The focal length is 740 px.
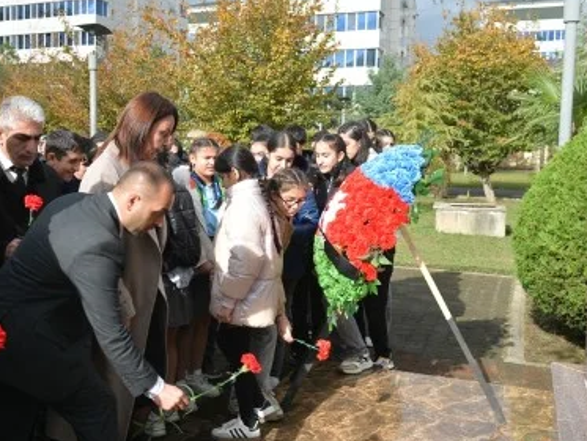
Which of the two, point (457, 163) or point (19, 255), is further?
point (457, 163)

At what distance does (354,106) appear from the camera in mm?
44450

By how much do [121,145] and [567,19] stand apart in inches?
233

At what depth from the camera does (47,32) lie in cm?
6052

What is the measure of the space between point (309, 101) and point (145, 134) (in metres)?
11.7

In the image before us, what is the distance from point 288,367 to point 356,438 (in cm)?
156

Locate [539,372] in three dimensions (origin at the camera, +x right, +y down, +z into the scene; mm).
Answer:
(1948, 1213, 6173)

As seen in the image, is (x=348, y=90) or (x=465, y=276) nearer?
(x=465, y=276)

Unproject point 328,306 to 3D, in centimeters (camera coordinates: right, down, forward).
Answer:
(26, 65, 570)

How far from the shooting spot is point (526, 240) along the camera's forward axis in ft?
24.4

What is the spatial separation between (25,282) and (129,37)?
22.2m

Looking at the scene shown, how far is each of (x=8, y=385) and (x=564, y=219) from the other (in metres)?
5.33

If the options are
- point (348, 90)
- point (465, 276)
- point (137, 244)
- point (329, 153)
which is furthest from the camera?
point (348, 90)

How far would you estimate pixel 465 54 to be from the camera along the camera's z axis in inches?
857

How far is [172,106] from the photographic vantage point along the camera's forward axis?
4046 millimetres

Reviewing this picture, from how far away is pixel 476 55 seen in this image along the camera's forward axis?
21.7 metres

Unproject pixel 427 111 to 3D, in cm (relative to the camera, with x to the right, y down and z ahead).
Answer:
(394, -325, 2254)

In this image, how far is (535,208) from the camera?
24.1 feet

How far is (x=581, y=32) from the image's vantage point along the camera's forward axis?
76.2 ft

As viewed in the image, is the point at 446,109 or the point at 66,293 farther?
the point at 446,109

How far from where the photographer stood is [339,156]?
6.39 meters

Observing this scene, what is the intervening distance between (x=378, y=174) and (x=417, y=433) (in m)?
1.69

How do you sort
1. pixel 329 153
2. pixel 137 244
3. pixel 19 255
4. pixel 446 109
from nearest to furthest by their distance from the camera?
pixel 19 255
pixel 137 244
pixel 329 153
pixel 446 109
